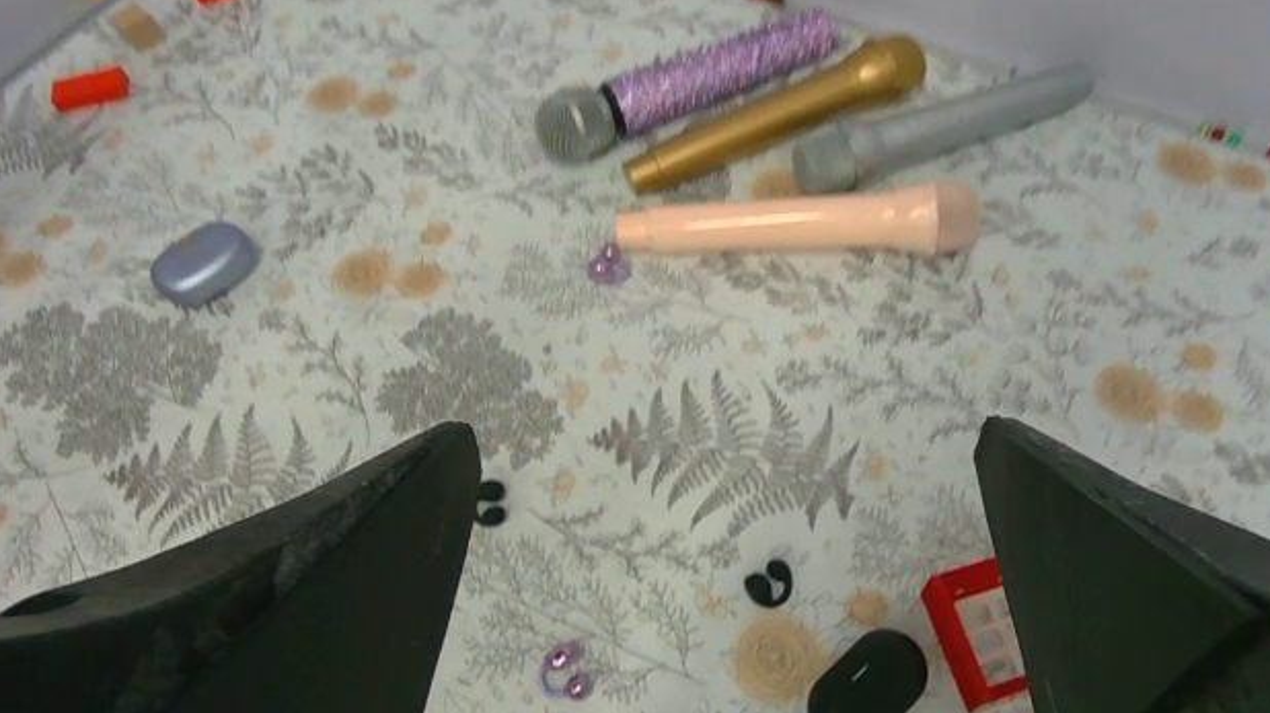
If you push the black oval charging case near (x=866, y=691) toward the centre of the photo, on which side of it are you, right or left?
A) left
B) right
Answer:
B
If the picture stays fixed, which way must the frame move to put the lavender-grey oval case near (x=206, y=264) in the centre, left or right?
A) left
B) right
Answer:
A
